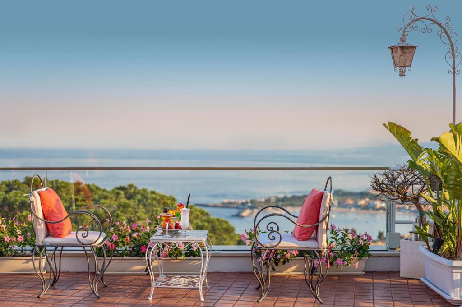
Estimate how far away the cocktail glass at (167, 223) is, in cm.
481.2
